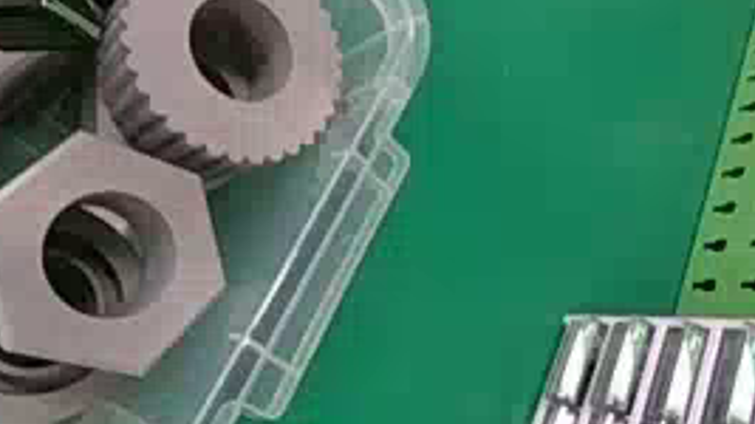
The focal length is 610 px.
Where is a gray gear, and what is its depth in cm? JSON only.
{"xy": [219, 63], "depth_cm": 31.7}
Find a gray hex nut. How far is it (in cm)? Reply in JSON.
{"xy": [94, 173], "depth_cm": 23.5}
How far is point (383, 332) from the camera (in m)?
0.439
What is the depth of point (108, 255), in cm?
28.4
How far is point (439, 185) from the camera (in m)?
0.480
